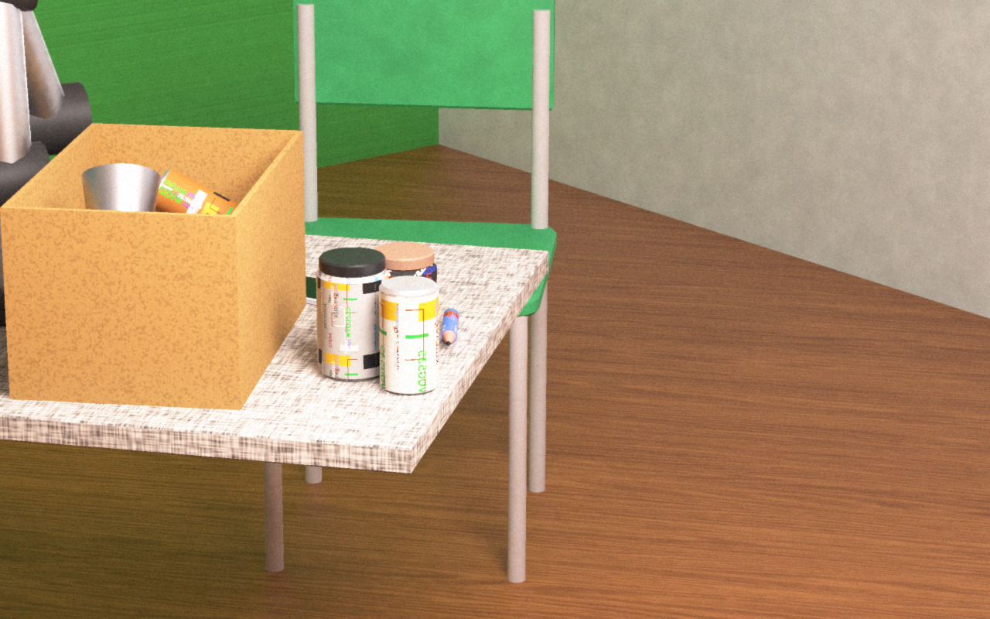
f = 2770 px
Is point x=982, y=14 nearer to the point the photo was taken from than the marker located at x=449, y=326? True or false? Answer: false
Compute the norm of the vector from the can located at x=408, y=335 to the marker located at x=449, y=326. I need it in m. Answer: 0.20 meters
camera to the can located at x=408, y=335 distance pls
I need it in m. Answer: 3.06 meters
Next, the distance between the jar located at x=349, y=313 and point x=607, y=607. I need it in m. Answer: 1.24 meters
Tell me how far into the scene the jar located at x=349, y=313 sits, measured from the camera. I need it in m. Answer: 3.10 meters
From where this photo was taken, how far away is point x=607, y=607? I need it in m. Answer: 4.21 meters
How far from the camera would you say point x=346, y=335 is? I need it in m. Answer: 3.10 meters
